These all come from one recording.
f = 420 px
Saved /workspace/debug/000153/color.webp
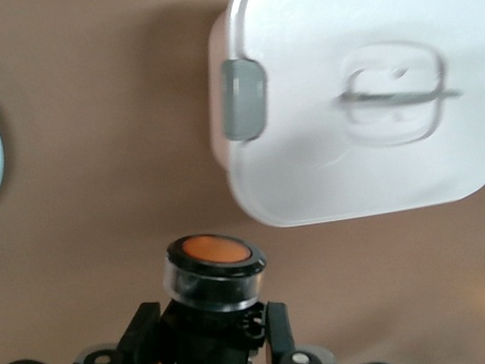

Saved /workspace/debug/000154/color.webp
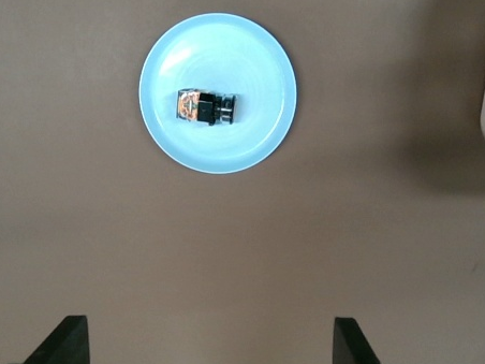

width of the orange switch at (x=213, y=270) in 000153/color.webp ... 1.3 in.
